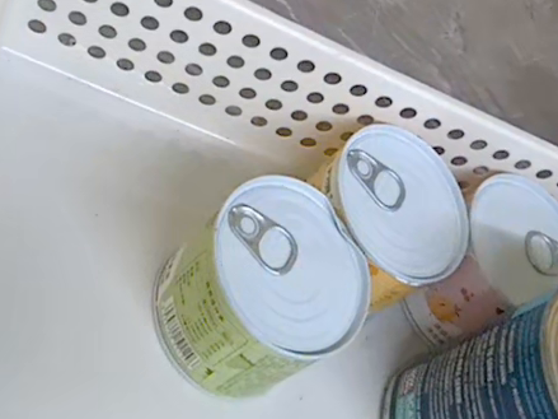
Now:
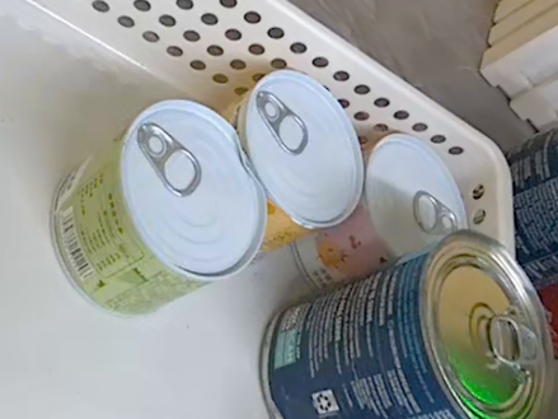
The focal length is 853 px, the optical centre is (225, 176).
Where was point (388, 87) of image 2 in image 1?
[483, 128]
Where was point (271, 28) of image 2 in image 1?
[353, 86]
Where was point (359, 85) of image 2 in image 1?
[452, 131]
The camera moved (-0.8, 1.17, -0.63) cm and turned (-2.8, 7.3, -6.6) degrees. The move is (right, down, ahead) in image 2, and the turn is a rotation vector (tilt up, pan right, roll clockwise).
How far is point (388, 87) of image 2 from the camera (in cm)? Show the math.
In image 1: (483, 128)
Lens distortion: small, but non-square pixels can throw off triangulation
Depth ≈ 44.2 cm
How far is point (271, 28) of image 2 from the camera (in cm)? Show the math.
In image 1: (353, 86)
Lens distortion: small, but non-square pixels can throw off triangulation
Depth ≈ 41.6 cm
